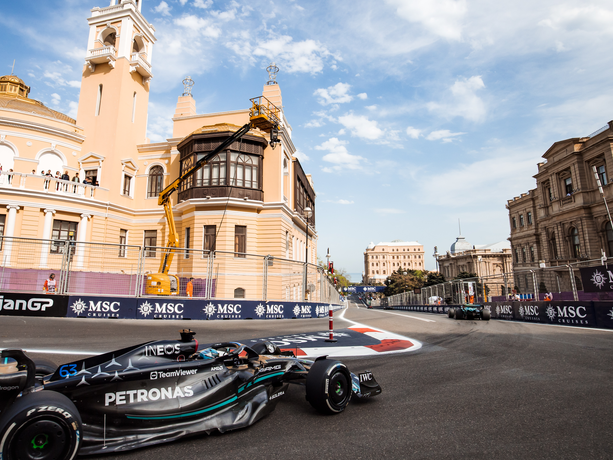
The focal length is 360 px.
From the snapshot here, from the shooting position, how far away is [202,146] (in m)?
27.0

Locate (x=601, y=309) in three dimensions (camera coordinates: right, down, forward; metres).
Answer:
(10.99, 3.01, 15.18)

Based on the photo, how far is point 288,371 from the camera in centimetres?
457

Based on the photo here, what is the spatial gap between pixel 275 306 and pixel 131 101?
25.3 metres

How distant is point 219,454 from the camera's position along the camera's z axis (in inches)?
123

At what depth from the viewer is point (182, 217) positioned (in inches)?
1104

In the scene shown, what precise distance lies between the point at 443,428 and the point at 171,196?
29.7 meters

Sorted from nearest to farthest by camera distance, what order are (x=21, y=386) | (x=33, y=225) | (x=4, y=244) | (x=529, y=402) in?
1. (x=21, y=386)
2. (x=529, y=402)
3. (x=4, y=244)
4. (x=33, y=225)

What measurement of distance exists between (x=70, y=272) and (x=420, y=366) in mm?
12439

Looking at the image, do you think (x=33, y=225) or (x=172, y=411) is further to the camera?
(x=33, y=225)

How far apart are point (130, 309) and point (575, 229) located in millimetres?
49378

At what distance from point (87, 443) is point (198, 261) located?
14609mm

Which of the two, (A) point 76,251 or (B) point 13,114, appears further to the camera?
(B) point 13,114

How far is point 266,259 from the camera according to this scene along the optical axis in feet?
53.6

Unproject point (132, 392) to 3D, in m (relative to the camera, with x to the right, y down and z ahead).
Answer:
(-1.62, 1.50, 3.21)

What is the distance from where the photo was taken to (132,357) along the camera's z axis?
3.52m

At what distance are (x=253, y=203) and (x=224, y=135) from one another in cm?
550

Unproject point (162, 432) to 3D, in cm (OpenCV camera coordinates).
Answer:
(-135, 188, 326)

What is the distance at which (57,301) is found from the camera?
12.2 m

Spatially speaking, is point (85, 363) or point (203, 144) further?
point (203, 144)

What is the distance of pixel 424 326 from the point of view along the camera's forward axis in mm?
14568

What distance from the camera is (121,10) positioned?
31.4 metres

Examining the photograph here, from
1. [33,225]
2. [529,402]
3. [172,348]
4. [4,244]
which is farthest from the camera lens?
[33,225]
